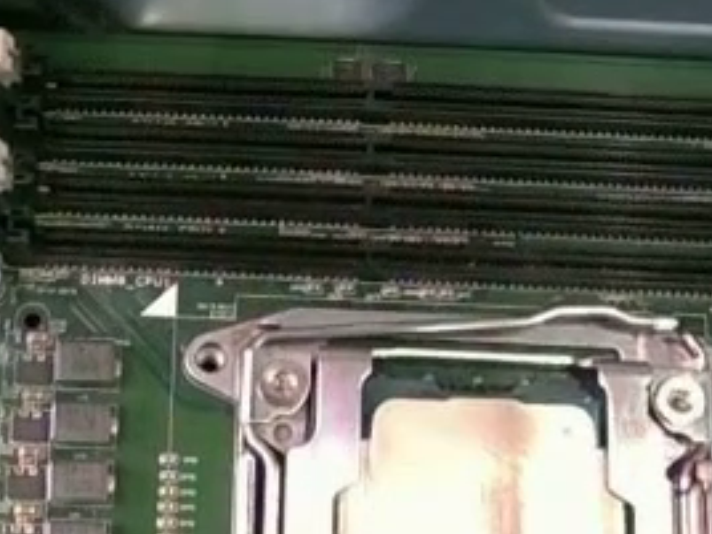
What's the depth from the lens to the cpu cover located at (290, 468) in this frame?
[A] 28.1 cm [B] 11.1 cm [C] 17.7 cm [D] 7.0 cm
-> [C]
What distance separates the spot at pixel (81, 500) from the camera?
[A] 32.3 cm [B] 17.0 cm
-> [B]
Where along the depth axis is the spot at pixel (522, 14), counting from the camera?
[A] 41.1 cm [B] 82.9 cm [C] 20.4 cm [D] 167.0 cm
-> [C]
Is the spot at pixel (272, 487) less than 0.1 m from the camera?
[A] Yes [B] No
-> [B]
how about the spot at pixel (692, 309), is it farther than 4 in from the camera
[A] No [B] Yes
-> [B]
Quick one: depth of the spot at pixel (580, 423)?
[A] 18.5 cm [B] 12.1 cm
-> [A]
